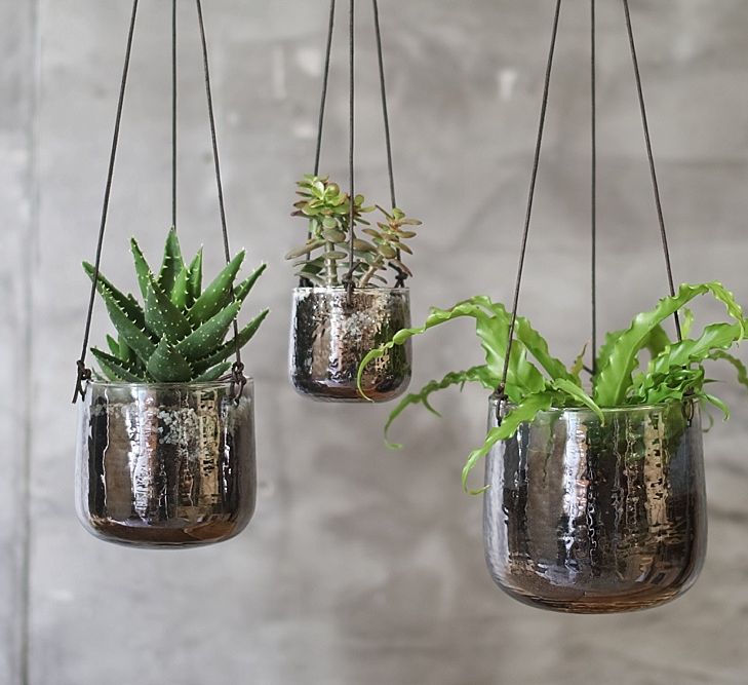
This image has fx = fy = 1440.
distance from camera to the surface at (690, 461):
1.113 m
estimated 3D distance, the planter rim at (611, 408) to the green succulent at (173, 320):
0.359 m
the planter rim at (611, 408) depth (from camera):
1.094 m
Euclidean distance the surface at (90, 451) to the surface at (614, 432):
0.419 m
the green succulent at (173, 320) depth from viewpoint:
1.174 m
